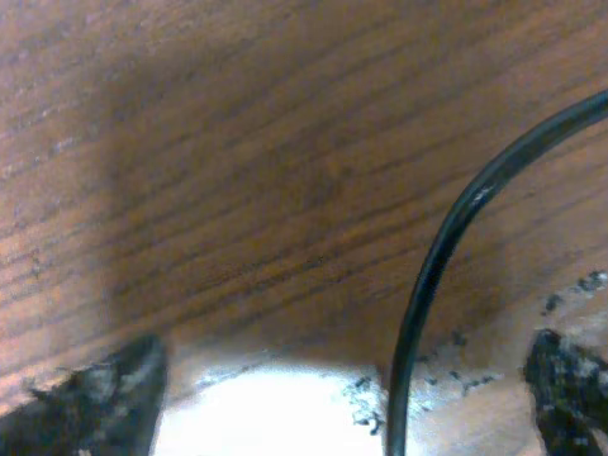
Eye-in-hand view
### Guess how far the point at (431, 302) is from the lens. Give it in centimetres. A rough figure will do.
roughly 10 cm

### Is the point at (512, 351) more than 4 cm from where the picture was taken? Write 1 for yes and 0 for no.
1

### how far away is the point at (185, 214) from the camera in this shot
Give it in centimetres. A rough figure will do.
roughly 10 cm

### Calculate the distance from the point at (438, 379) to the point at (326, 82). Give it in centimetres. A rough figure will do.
roughly 8 cm

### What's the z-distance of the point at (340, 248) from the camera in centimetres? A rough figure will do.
roughly 10 cm

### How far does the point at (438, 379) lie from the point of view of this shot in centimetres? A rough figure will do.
roughly 10 cm

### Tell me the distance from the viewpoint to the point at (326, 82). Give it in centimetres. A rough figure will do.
roughly 10 cm

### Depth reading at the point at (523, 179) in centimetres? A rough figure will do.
roughly 10 cm

